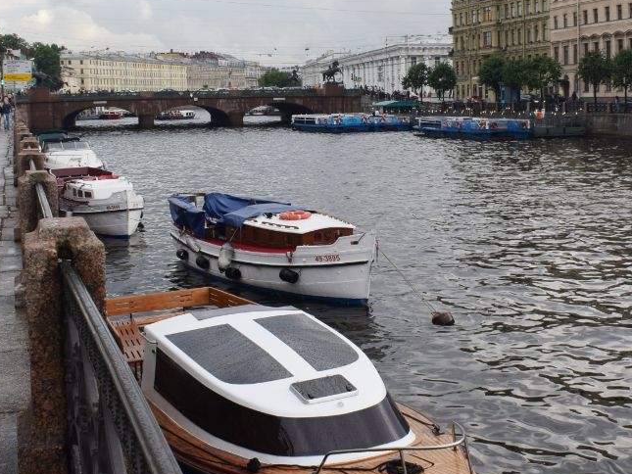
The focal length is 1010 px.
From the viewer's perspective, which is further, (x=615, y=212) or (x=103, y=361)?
(x=615, y=212)

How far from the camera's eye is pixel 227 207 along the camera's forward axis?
73.4 feet

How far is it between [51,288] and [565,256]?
20041 millimetres

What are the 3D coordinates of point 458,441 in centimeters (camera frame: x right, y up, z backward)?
(120, -172, -851)

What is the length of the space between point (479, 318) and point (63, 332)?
43.5 feet

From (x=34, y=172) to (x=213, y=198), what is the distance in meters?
11.8

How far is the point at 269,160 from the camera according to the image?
200 ft

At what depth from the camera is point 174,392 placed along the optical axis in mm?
9444

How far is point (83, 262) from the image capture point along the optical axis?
5377 millimetres

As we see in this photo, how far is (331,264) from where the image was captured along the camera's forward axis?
19236 mm

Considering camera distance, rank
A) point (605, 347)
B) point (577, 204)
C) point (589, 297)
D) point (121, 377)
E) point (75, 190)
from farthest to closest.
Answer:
point (577, 204) > point (75, 190) > point (589, 297) > point (605, 347) > point (121, 377)

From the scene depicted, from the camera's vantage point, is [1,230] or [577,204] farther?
[577,204]

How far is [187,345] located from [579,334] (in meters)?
8.94

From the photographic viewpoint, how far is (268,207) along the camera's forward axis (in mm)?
22288

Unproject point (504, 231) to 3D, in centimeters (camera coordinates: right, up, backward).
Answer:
(532, 15, -2827)

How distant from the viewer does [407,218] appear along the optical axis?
3159cm

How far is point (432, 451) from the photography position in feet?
27.7

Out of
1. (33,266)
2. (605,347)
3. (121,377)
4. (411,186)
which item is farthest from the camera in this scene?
(411,186)

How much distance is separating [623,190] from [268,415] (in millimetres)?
31526

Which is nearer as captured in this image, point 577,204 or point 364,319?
point 364,319

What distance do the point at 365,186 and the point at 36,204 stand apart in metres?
32.3

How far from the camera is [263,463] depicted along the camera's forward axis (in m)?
8.37

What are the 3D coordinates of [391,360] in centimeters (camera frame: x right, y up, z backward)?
(117, -191, -1554)
